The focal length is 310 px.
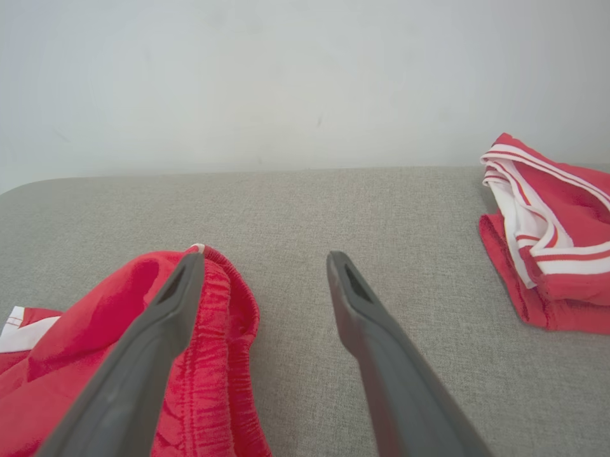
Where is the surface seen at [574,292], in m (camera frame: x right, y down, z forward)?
(0.139, 0.033, 0.169)

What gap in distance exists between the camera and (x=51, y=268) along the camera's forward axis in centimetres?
28.9

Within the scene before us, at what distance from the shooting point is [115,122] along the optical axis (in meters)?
0.55

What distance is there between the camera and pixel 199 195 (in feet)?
1.19

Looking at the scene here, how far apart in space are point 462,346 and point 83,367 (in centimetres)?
21.9

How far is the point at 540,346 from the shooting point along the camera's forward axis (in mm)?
188

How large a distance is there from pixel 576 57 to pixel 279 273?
41.4cm

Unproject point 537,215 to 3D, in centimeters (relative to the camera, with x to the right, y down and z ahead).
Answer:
(15.5, -0.9, 22.0)

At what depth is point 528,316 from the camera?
7.59 inches

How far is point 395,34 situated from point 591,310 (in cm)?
34.7

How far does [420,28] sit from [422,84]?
65 millimetres

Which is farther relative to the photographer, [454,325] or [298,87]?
[298,87]

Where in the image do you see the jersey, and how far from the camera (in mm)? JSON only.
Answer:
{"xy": [581, 254], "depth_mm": 174}

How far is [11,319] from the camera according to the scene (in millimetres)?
239

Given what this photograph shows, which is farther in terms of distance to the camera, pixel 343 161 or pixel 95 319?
pixel 343 161

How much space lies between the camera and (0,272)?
0.30 metres

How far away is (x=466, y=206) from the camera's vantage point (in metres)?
0.28

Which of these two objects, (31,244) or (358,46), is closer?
(31,244)
